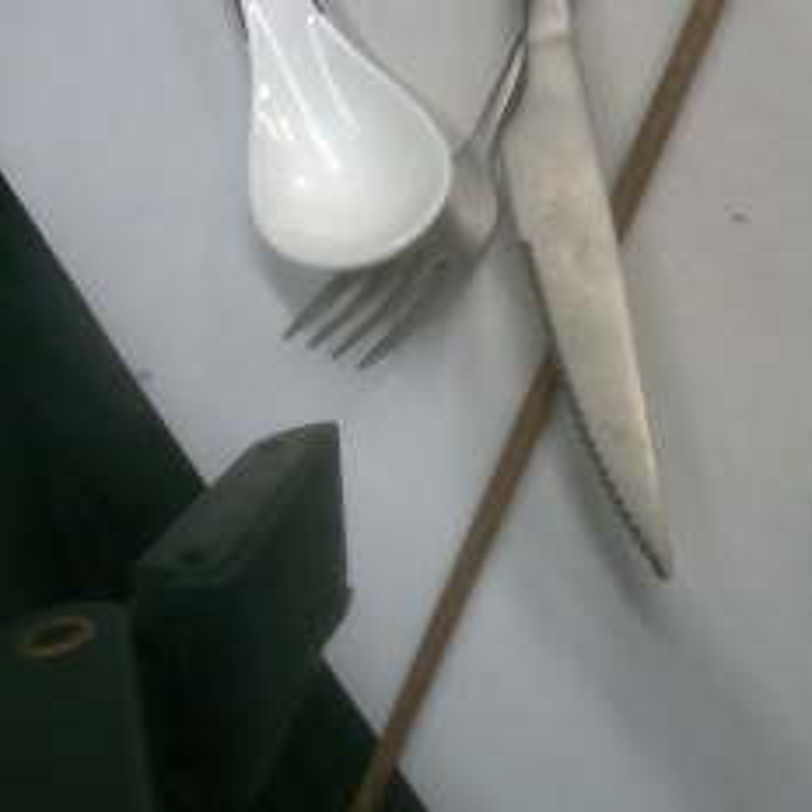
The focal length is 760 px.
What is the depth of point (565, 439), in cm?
16.2
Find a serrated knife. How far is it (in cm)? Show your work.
Pixel: (554, 166)
Edges: (541, 300), (619, 284)
Size in the image = √((619 − 541)² + (300 − 284)²) = 80 px
True size ≈ 1.6 cm
Distance = focal length × true size ÷ size in the image = 760 × 1.6 ÷ 80 = 15.2 cm
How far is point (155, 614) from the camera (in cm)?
6.5
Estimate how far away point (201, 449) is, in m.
0.163
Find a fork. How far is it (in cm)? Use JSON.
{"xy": [407, 285], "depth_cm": 16.1}
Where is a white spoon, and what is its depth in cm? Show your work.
Pixel: (348, 159)
Edges: (251, 136), (436, 129)
Size in the image = √((436 − 251)² + (136 − 129)²) = 185 px
True size ≈ 4.1 cm
Distance = focal length × true size ÷ size in the image = 760 × 4.1 ÷ 185 = 16.8 cm
